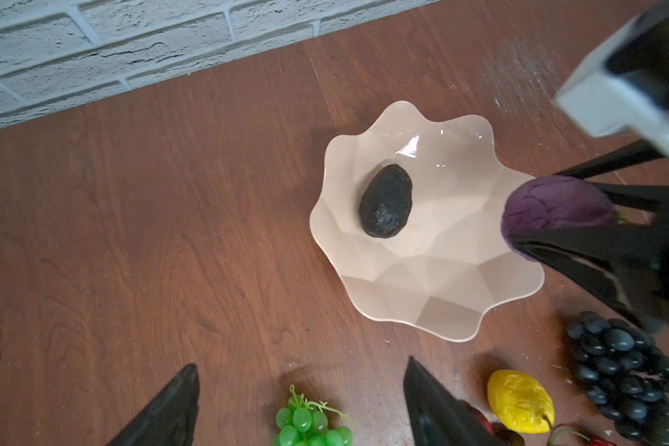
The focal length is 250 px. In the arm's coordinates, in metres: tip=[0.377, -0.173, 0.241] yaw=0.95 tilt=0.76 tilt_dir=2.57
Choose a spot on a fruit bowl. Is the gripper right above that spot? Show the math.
Fruit bowl: at (430, 278)
Spot straight below the gripper: (310, 330)
Offset right in the picture ≈ 0.144 m
Offset up in the picture ≈ 0.054 m
Picture right, in the arm's axes = (cos(yaw), sin(yaw)) = (cos(0.95), sin(0.95)) = (0.582, 0.813)
Picture up, in the arm's axes = (-sin(yaw), cos(yaw)) = (-0.813, 0.582)
Move = offset right × picture right + offset up × picture up = 0.144 × (0.582, 0.813) + 0.054 × (-0.813, 0.582) = (0.040, 0.148) m
New position = tip + move = (0.377, -0.173) + (0.040, 0.148) = (0.417, -0.025) m
Distance to move = √(0.040² + 0.148²) = 0.153 m
Lined up (within 0.02 m)? 0.153 ≥ 0.02, so no
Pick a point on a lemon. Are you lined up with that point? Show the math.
Lemon: at (520, 401)
Spot straight below the gripper: (310, 330)
Offset right in the picture ≈ 0.207 m
Offset up in the picture ≈ -0.061 m
Picture right, in the arm's axes = (cos(yaw), sin(yaw)) = (cos(0.95), sin(0.95)) = (0.582, 0.813)
Picture up, in the arm's axes = (-sin(yaw), cos(yaw)) = (-0.813, 0.582)
Move = offset right × picture right + offset up × picture up = 0.207 × (0.582, 0.813) + (-0.061) × (-0.813, 0.582) = (0.170, 0.133) m
New position = tip + move = (0.377, -0.173) + (0.170, 0.133) = (0.547, -0.040) m
Distance to move = √(0.170² + 0.133²) = 0.216 m
Lined up (within 0.02 m)? 0.216 ≥ 0.02, so no
